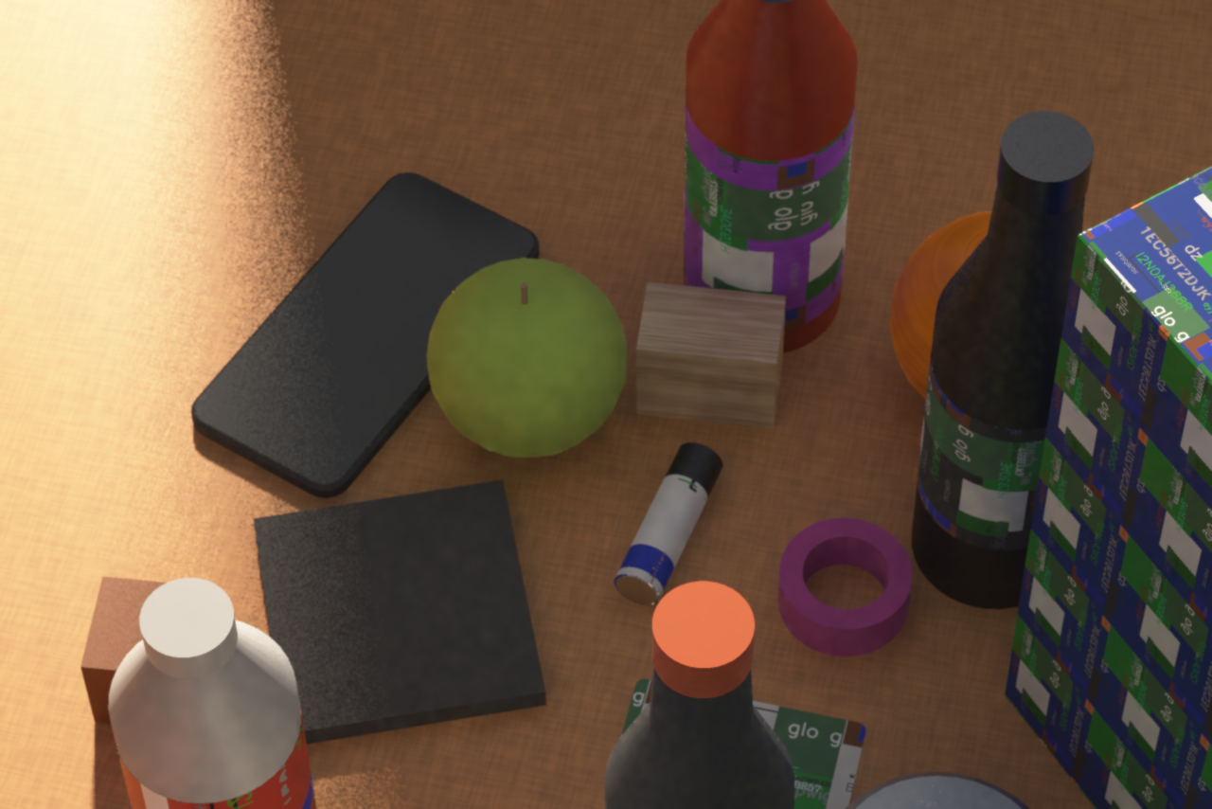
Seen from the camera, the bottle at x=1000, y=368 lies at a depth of 1.18 meters.
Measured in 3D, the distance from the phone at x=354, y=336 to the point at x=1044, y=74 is 0.31 meters.
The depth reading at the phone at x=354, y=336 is 1.36 meters.
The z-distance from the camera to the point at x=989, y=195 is 1.41 meters.
